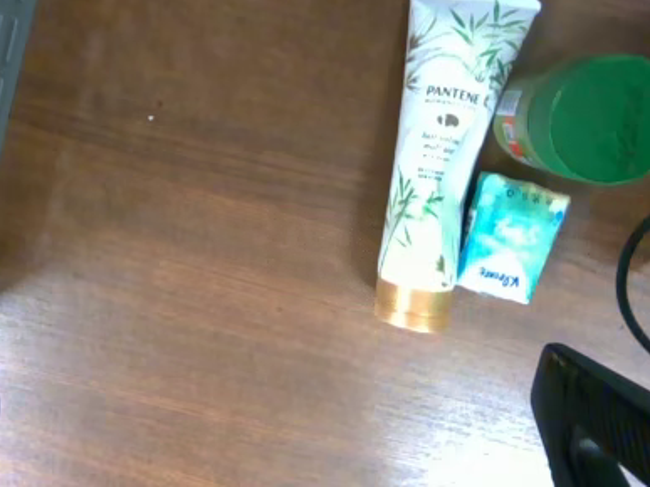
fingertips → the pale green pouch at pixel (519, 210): 28.7 centimeters
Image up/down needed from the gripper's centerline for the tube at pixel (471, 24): up
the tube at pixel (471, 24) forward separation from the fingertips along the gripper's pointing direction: 26.5 centimeters
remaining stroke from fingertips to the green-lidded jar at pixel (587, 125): 19.0 centimeters
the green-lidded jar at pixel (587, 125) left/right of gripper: right
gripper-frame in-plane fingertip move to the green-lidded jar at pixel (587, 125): right 16.1 centimeters, down 2.1 centimeters
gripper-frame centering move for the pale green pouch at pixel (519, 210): right 15.5 centimeters, down 8.9 centimeters
